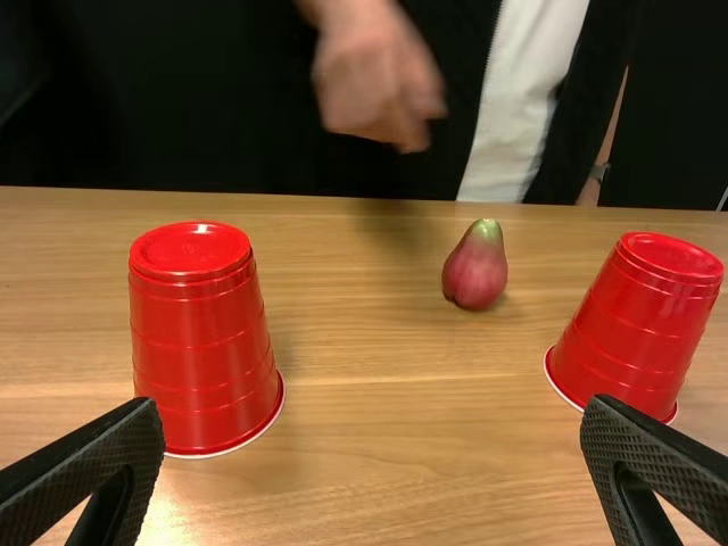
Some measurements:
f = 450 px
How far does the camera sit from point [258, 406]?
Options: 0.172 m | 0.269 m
0.269 m
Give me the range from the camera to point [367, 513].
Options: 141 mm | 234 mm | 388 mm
234 mm
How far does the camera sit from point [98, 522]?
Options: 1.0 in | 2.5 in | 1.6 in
2.5 in
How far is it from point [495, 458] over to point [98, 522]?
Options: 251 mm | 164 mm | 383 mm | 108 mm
251 mm
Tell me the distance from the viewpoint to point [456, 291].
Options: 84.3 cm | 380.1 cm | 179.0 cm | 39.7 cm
39.7 cm
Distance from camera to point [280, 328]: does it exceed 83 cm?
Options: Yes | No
No
